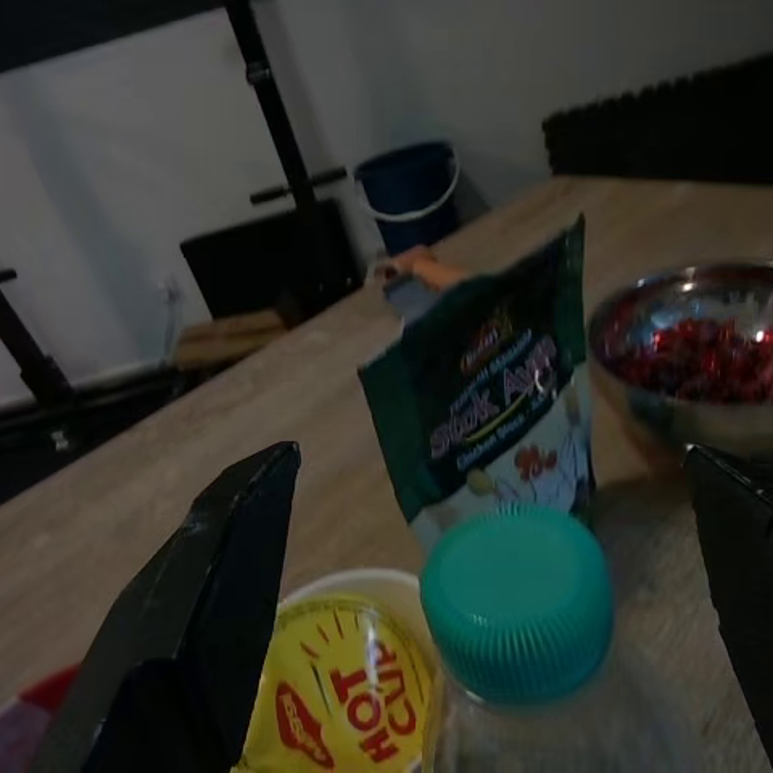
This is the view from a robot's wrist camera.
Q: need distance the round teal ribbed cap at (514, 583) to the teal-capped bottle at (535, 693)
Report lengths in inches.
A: 0.7in
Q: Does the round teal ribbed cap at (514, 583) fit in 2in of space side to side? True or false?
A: true
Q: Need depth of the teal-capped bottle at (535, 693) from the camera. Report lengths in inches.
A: 4.3in
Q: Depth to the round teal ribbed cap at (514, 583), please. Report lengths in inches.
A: 4.5in
